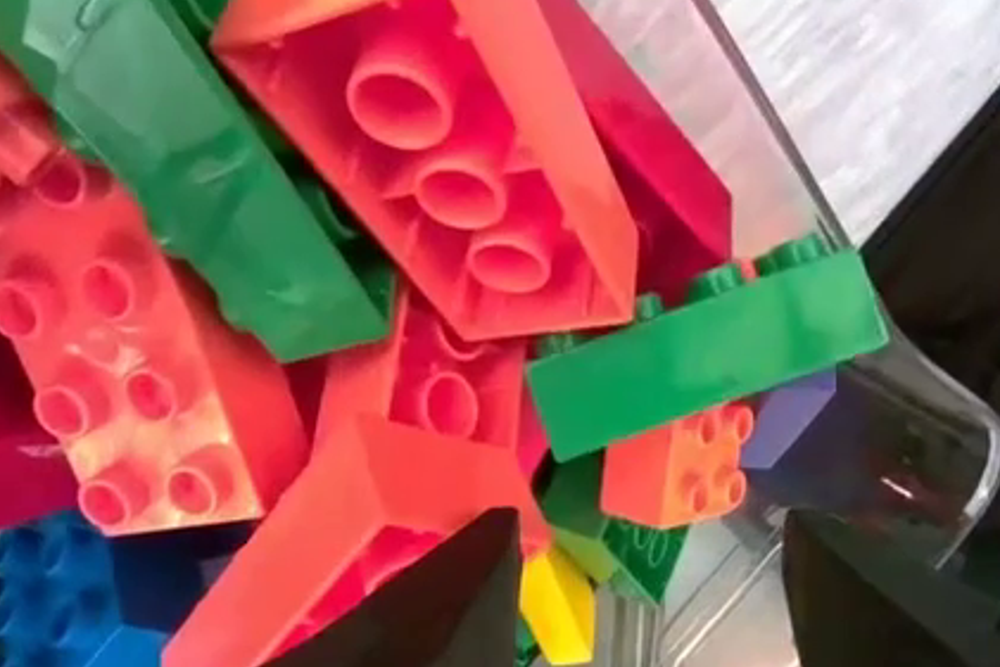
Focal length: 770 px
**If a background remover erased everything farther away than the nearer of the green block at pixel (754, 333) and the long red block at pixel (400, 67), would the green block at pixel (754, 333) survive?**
No

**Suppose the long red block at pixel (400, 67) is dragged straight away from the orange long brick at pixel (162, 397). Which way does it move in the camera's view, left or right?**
Right

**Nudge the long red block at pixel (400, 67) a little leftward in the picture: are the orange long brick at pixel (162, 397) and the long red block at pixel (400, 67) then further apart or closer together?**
Closer together

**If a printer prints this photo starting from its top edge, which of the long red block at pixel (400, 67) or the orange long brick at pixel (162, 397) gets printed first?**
The long red block

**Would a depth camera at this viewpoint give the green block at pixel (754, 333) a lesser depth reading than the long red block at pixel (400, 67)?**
No

